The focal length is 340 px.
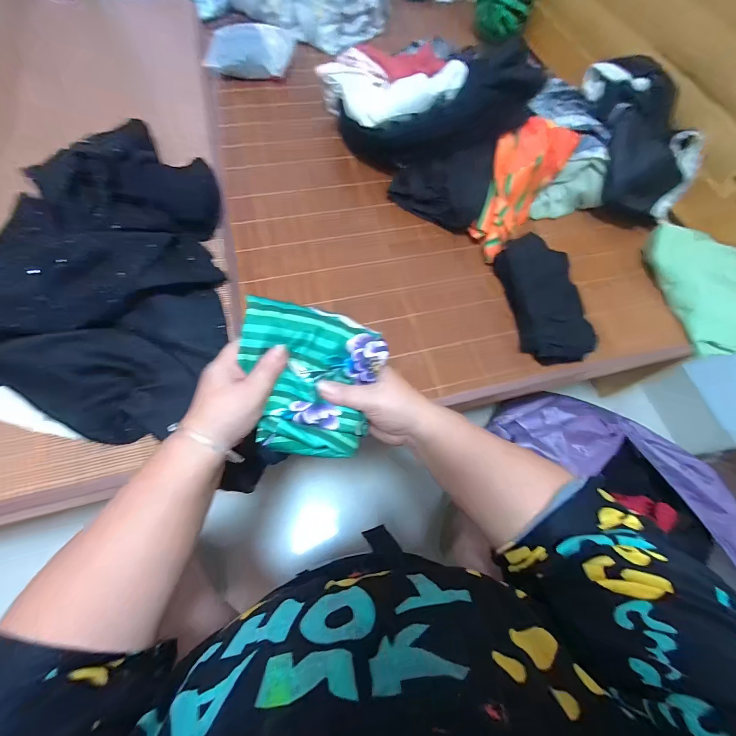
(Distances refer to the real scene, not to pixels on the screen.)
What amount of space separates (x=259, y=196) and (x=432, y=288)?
34.5 centimetres

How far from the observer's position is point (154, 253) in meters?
0.457

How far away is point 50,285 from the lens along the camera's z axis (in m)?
0.396

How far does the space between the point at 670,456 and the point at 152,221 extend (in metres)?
1.005

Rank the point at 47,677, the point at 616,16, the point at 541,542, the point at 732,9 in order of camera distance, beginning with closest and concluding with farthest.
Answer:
the point at 47,677, the point at 541,542, the point at 732,9, the point at 616,16

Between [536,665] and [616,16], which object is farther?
[616,16]

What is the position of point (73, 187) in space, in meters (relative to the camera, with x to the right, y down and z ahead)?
(-0.394, -0.241, 0.448)

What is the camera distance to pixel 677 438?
940 mm

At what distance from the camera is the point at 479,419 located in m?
0.894

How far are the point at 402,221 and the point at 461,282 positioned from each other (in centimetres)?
16.3

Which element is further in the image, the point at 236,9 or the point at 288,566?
the point at 236,9

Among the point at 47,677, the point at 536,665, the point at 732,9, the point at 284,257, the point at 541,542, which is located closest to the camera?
the point at 536,665

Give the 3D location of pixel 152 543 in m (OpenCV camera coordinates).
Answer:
(-0.174, 0.142, 0.271)

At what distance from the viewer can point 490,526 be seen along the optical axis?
0.310 meters

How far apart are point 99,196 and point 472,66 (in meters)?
0.627

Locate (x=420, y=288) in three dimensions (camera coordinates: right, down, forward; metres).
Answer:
(0.086, -0.130, 0.549)

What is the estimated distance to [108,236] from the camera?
43.0 cm

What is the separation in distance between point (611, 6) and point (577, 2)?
0.095 metres

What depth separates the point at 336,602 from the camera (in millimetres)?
244

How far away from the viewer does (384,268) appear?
56.3 centimetres

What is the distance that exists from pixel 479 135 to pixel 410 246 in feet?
0.670

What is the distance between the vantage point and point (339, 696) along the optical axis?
7.42 inches

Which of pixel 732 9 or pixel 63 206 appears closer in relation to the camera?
pixel 63 206
